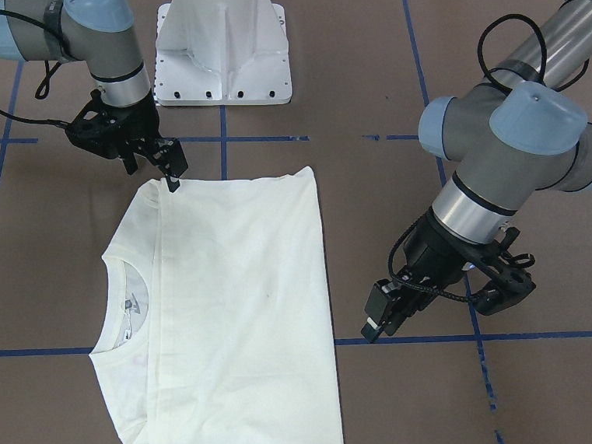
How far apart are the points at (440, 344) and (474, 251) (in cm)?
33.4
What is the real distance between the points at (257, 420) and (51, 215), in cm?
49.3
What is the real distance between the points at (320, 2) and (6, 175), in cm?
74.2
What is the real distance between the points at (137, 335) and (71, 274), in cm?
15.8
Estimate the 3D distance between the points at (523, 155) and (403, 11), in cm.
82.2
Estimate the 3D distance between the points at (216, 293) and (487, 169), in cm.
47.1
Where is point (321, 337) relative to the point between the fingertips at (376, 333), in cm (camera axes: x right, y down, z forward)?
-5.5, 2.0, 13.9
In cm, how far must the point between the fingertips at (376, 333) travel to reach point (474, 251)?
18.6
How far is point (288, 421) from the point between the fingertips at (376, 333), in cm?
19.5
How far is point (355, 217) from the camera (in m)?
0.944
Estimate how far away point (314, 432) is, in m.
0.772
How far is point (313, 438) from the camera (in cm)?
76.6
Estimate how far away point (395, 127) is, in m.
1.029
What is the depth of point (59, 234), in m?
0.897
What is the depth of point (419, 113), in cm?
105.3
